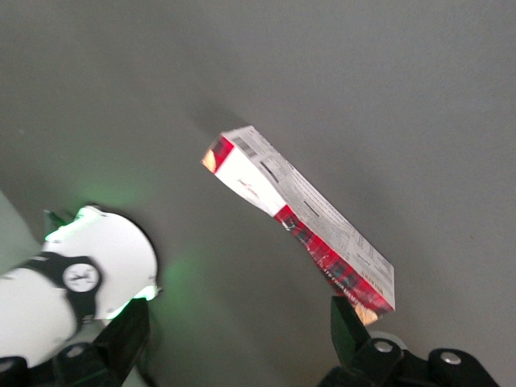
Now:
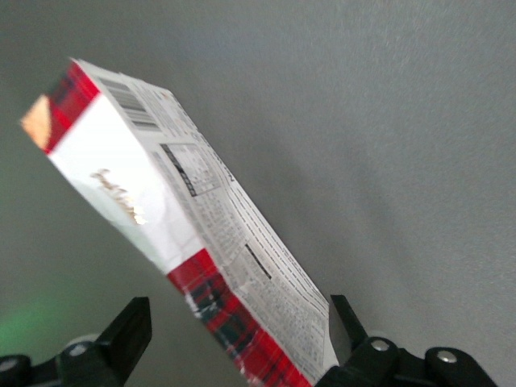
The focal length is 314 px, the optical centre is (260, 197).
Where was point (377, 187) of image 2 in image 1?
[372, 161]
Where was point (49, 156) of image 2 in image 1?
[215, 174]
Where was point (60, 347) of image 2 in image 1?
[207, 273]
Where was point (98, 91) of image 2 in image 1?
[233, 145]
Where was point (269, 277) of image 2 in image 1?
[318, 216]
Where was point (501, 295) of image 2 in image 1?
[452, 212]
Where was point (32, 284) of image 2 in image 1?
[187, 239]
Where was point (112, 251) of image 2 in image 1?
[230, 215]
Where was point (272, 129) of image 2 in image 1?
[309, 137]
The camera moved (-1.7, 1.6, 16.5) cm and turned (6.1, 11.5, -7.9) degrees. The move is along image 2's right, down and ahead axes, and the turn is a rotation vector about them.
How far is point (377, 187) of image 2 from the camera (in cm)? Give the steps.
Match in image 1: (372, 161)
Lens distortion: small
Corrected for the turn = (372, 161) rotated by (-6.1, -11.5, 7.9) degrees = (306, 206)
Shift in x = 306 - 377 = -71 px
Pixels from centre = 306 - 260 = 46 px
Depth = (focal length * move right - pixels from centre * move ahead) / shift = (314 * (-1.7) - 46 * 16.5) / (-71) = (-533.8 - 759) / (-71) = -1292.8 / (-71) = 18.2 cm
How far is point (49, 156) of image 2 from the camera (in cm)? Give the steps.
Match in image 1: (215, 174)
Lens distortion: small
Corrected for the turn = (215, 174) rotated by (-6.1, -11.5, 7.9) degrees = (150, 196)
Shift in x = 150 - 49 = 101 px
Pixels from centre = 150 - 260 = -110 px
Depth = (focal length * move right - pixels from centre * move ahead) / shift = (314 * (-1.7) - (-110) * 16.5) / 101 = (-533.8 - (-1815)) / 101 = 1281.2 / 101 = 12.7 cm
